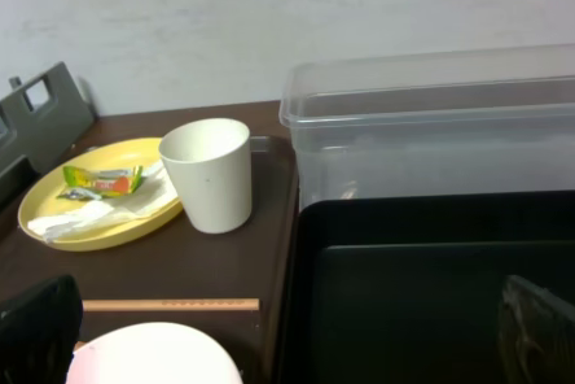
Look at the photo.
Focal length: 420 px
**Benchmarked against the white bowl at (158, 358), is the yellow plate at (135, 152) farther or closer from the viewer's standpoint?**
farther

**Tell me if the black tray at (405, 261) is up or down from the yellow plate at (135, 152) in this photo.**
down

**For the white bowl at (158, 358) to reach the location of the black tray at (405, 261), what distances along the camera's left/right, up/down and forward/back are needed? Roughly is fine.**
right by 16 centimeters, up by 3 centimeters, forward by 9 centimeters

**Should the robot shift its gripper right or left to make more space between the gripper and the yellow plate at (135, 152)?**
right

